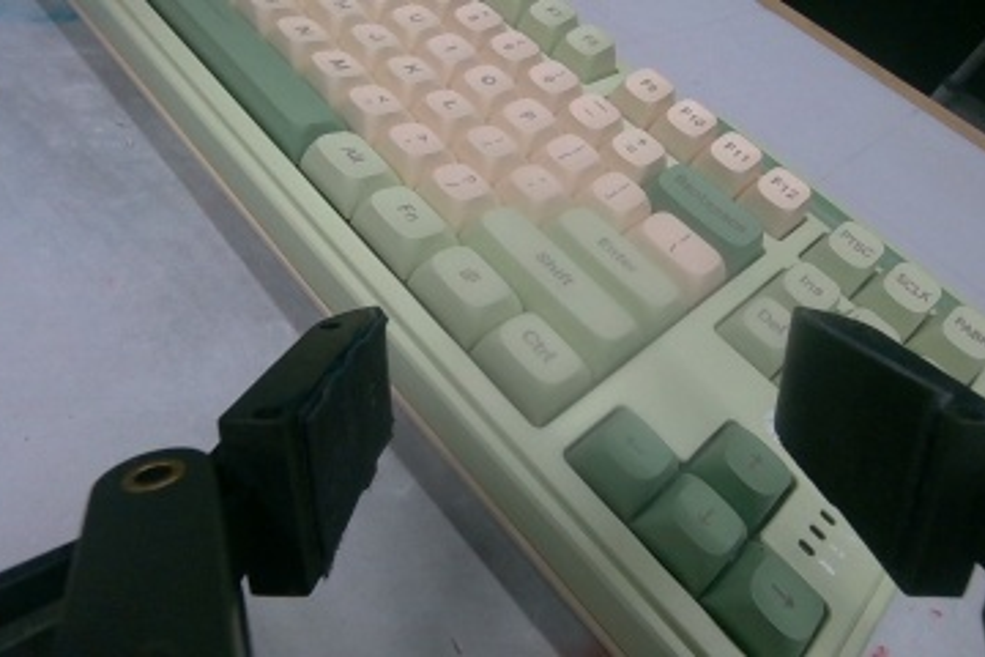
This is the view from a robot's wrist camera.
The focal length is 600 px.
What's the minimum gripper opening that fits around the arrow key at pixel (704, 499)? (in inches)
around 0.7 in
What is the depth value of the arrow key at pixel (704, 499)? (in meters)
around 0.117 m
